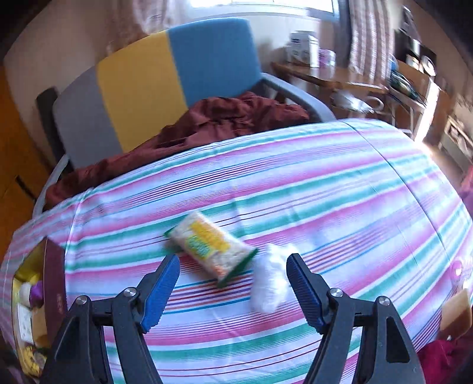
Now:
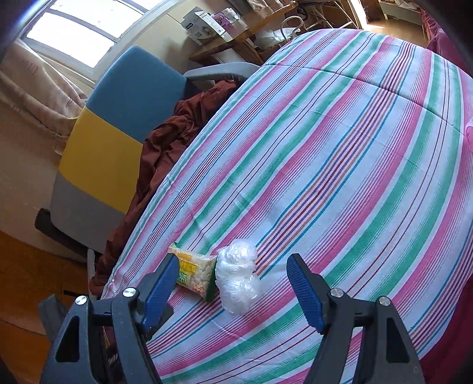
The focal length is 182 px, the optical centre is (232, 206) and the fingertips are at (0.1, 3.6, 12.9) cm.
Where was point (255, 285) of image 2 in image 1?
[285, 292]
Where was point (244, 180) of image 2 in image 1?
[300, 199]
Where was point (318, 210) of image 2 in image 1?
[351, 256]
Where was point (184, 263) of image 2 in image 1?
[212, 236]
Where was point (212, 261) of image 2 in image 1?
[248, 250]
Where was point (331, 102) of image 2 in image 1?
[385, 189]
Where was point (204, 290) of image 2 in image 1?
[225, 274]
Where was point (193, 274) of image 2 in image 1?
[220, 252]
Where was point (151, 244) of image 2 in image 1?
[162, 193]
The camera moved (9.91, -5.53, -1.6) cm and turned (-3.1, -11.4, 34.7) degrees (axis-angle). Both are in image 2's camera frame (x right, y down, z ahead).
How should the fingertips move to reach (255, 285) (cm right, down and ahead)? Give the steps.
Same point in image 1: (285, 292)
Lens distortion: too large to triangulate
Depth by eye ≈ 15.9 cm
Right of the camera ≈ 2.2 cm
Down from the camera ≈ 7.5 cm
From the fingertips = (right, down, depth) - fingertips = (2.2, 7.5, 15.9) - (0.1, 3.6, 12.9) = (2.1, 3.9, 3.0) cm
Would closing now pinch that exact spot? no
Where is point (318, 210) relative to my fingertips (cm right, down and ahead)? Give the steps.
Same point in image 1: (351, 256)
Lens distortion: too large to triangulate
Depth by eye ≈ 16.4 cm
Right of the camera ≈ 8.4 cm
Down from the camera ≈ 0.5 cm
From the fingertips = (right, down, depth) - fingertips = (8.4, 0.5, 16.4) - (0.1, 3.6, 12.9) = (8.3, -3.1, 3.5) cm
Would closing now pinch that exact spot? no
